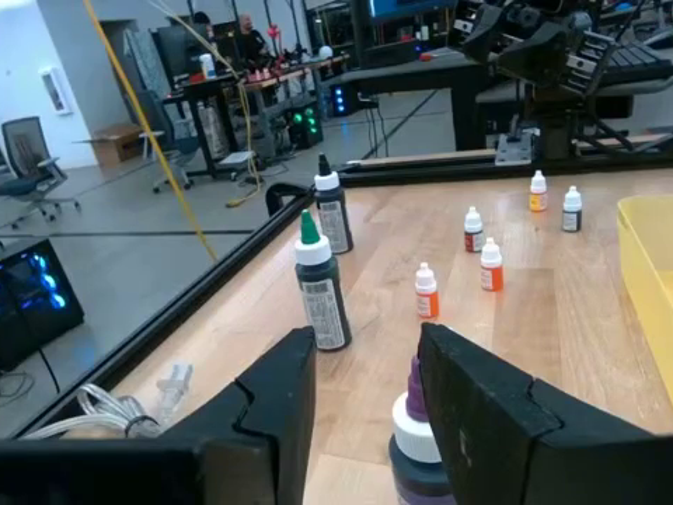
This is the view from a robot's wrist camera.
<question>Would you say the point at column 119, row 122 lies more than 410 centimetres from where the camera is?</question>
<answer>yes</answer>
<question>Say whether the point at column 561, row 432 is located less than 2 centimetres from the camera that shot this.</question>
<answer>no</answer>
<question>From the camera, how far is the point at column 241, row 115? No need to be exact. Say it as you would aloud.</question>
<answer>four hundred eight centimetres</answer>
<question>Report the depth value at the point at column 429, row 250. No need to be exact. Say it as you would aloud.</question>
<answer>fifty-three centimetres</answer>
<question>Measure the straight-line distance from the point at column 369, row 170 to the point at column 429, row 250. No need to be exact. Say it as you would aloud.</question>
<answer>thirty-three centimetres</answer>
<question>Depth of the point at column 369, row 170 from the viewer? No need to be exact. Say it as you would aloud.</question>
<answer>eighty-two centimetres</answer>
<question>I'd like the distance from the camera to the point at column 405, row 132. No need to be exact. Say it as you would aloud.</question>
<answer>three hundred sixty-five centimetres</answer>
